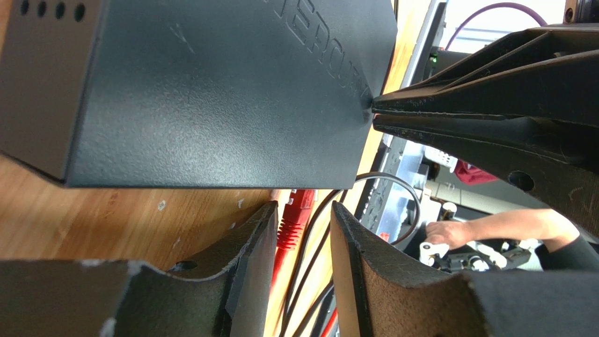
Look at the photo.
whats the distance to the red moulded plug @ (294, 214) from the gripper fingers
[centimetres] 1.4 centimeters
